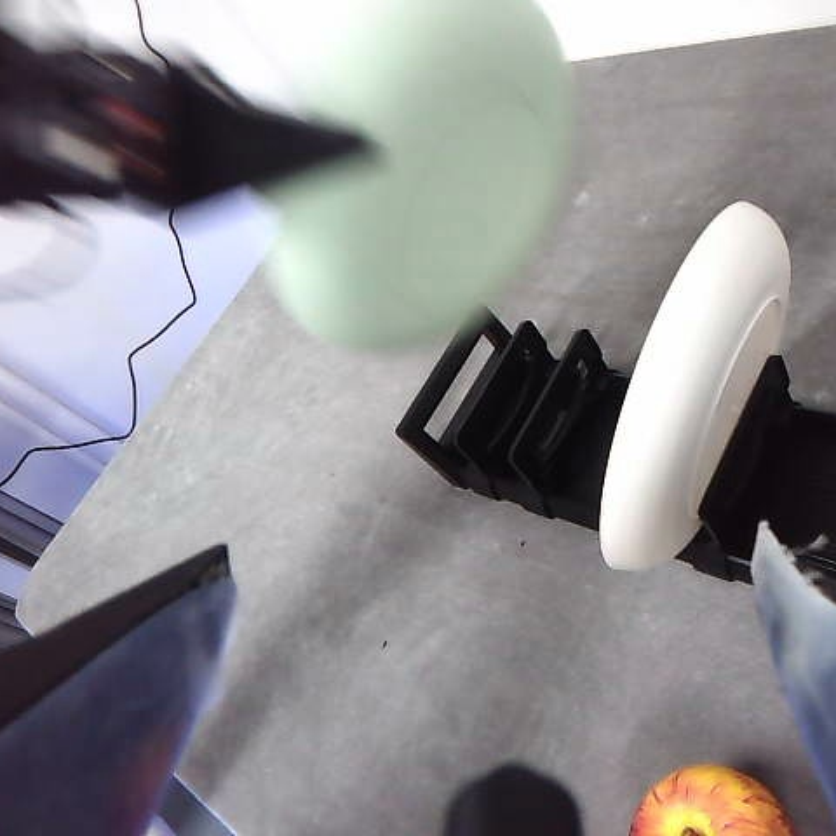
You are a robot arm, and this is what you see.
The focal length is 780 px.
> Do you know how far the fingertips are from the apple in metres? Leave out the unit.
0.081
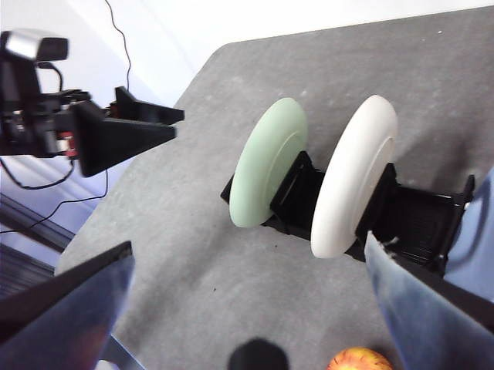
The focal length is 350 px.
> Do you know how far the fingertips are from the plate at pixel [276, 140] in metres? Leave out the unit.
0.316
